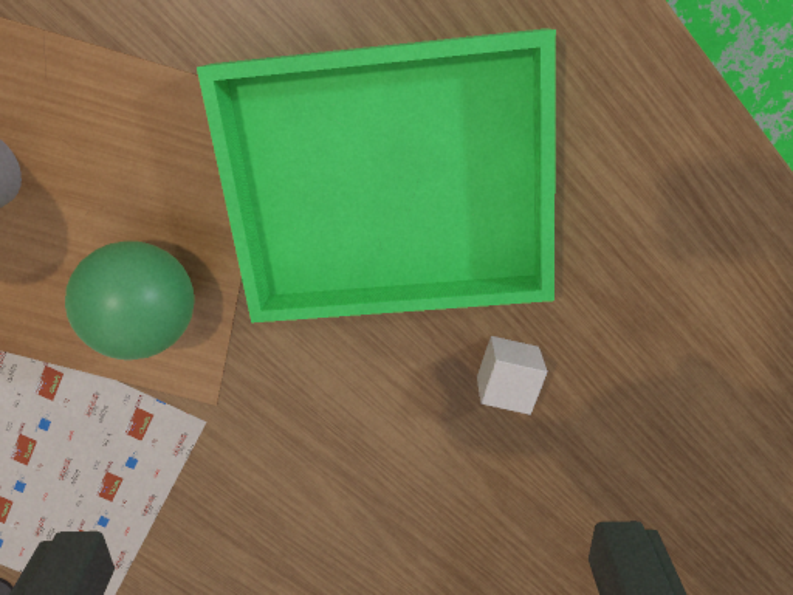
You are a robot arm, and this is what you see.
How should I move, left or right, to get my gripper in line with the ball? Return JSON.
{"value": "left"}
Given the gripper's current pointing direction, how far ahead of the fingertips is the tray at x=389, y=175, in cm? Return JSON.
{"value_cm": 25.0}
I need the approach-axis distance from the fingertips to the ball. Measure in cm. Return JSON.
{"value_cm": 19.2}
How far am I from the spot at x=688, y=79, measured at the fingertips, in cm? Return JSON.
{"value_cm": 30.3}
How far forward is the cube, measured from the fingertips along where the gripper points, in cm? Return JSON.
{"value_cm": 20.9}
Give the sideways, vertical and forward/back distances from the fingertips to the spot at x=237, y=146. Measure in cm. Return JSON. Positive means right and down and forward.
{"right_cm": -7.4, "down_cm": -1.5, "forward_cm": 25.1}
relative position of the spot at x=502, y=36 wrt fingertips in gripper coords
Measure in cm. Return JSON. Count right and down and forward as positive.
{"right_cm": 6.3, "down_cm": -7.2, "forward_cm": 23.0}
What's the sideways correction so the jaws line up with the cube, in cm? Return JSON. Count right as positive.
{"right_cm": 8.0}
